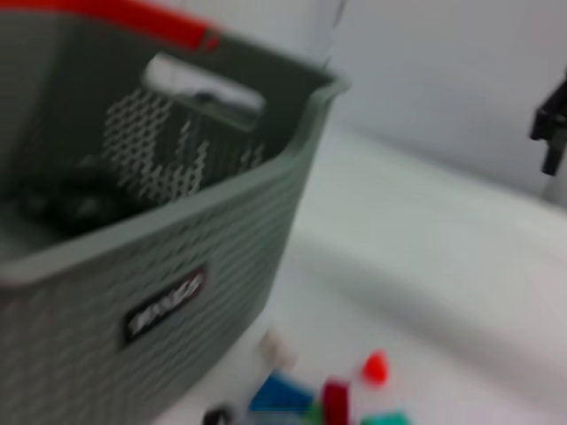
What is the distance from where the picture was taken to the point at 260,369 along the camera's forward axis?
36.8 cm

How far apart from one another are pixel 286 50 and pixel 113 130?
374 mm

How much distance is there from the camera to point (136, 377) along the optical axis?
0.257 metres

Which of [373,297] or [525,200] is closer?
[373,297]

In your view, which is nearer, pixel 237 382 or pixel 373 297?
pixel 237 382

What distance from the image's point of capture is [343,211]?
2.049ft

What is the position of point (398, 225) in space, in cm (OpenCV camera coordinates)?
(14.0, 1.1, 62.7)

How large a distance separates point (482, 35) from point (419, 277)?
438 millimetres

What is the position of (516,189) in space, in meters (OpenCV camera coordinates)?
(0.368, -0.040, 0.837)

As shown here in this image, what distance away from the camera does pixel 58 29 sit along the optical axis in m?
0.424

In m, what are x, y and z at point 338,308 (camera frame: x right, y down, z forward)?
(0.051, 0.078, 0.452)

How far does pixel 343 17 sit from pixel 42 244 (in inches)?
24.38

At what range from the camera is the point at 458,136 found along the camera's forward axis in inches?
33.27

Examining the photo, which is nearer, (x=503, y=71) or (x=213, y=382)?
(x=213, y=382)

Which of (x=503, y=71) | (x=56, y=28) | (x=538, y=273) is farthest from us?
(x=503, y=71)

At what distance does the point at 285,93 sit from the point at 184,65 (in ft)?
0.311

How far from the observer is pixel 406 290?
0.503 m

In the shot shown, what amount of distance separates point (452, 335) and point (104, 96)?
13.98 inches

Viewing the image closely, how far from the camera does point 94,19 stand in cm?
43.4

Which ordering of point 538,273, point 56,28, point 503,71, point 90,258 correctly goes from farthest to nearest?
point 503,71 > point 538,273 > point 56,28 > point 90,258

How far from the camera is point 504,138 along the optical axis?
0.819 m

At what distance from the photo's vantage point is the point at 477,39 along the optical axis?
2.588ft

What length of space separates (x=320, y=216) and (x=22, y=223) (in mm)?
299
